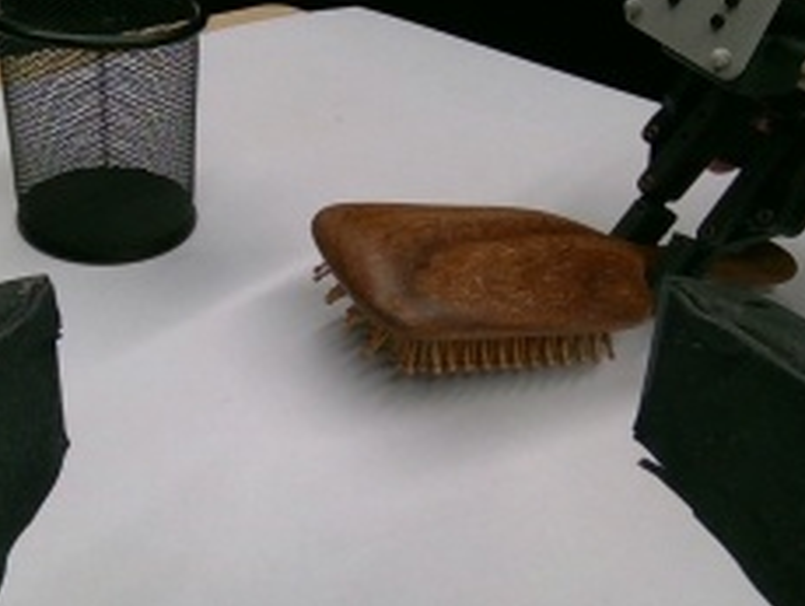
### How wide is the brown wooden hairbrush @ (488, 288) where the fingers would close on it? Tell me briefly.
It's about 6.6 centimetres across.

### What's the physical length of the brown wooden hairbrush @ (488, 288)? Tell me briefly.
About 12.9 centimetres.

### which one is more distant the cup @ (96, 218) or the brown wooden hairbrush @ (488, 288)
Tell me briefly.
The cup is the farther one.

